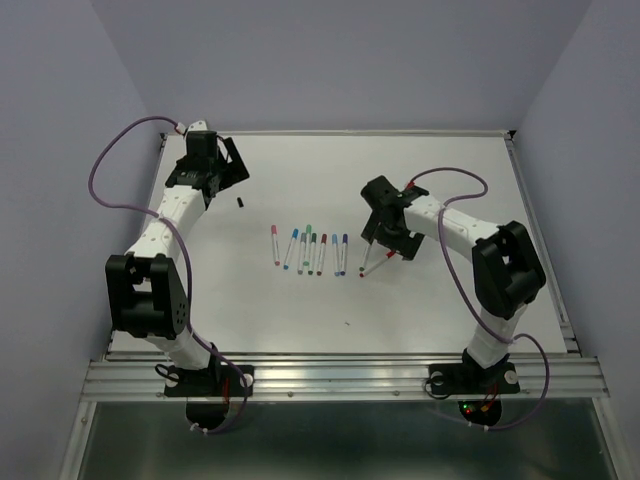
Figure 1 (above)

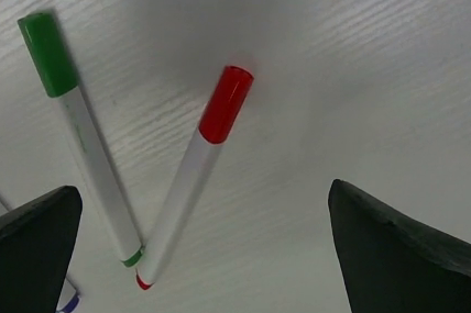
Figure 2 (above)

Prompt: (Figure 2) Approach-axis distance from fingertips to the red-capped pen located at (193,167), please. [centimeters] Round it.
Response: 3 centimetres

